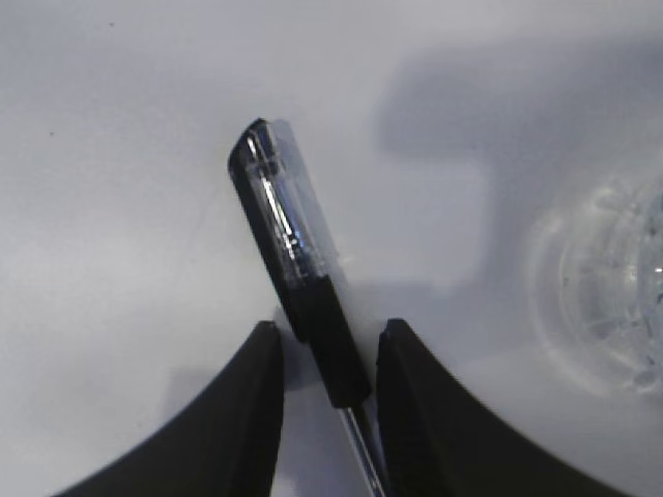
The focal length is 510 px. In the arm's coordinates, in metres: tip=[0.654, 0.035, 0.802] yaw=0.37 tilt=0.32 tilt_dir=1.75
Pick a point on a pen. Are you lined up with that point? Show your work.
Pen: at (256, 168)
Going straight down, the gripper lands at: (328, 335)
Gap right in the image ~ -0.016 m
Gap up in the image ~ 0.039 m
Image right, in the arm's axes = (cos(yaw), sin(yaw)) = (cos(0.37), sin(0.37)) = (0.932, 0.362)
Image up, in the arm's axes = (-sin(yaw), cos(yaw)) = (-0.362, 0.932)
Move = gap right * image right + gap up * image up = -0.016 * (0.932, 0.362) + 0.039 * (-0.362, 0.932) = (-0.029, 0.031) m
Goal = tip + move = (0.654, 0.035) + (-0.029, 0.031) = (0.625, 0.066) m
Distance to move = sqrt((-0.029)**2 + 0.031**2) = 0.042 m
Lined up (within 0.02 m)? 0.042 >= 0.02, so no
